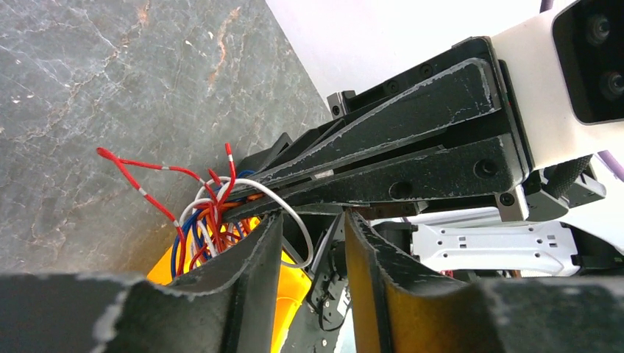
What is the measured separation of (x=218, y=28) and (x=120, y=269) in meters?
0.345

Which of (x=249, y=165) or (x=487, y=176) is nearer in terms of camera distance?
(x=487, y=176)

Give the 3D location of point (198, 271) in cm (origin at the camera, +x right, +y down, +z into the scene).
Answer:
(-3.0, 2.4, 8.1)

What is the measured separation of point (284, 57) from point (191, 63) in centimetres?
21.7

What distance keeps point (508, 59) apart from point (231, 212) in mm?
132

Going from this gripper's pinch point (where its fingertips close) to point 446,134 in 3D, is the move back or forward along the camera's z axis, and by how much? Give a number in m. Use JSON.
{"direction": "back", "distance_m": 0.019}

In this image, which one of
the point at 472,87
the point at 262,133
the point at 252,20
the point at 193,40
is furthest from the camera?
the point at 252,20

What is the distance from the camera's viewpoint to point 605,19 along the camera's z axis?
102 millimetres

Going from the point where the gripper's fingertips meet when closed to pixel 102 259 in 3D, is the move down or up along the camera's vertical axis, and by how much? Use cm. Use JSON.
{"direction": "down", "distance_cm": 5.2}

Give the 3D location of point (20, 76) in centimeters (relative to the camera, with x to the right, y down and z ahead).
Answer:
(-23.8, -8.1, 25.3)

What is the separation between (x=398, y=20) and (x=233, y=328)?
0.619 m

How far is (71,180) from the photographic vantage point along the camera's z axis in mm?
265

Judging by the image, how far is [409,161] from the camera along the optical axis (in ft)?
0.424

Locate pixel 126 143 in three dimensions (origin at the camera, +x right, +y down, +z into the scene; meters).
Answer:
(-0.187, -0.033, 0.310)

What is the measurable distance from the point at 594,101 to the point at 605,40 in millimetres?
20

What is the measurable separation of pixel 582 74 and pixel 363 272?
10.7cm

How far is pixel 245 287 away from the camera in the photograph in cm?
7.0

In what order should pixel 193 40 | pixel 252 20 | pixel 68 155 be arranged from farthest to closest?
pixel 252 20, pixel 193 40, pixel 68 155

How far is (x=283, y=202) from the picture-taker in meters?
0.133

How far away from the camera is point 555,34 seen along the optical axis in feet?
0.379

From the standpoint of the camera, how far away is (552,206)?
224 mm

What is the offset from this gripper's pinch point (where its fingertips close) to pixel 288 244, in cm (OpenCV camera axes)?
(-3.0, 5.5, 20.1)

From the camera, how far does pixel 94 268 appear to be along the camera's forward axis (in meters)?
0.264

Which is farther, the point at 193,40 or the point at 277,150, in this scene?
the point at 193,40

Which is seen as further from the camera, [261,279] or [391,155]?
[391,155]

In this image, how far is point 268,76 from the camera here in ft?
1.719

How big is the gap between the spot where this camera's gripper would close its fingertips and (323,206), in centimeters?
0.8
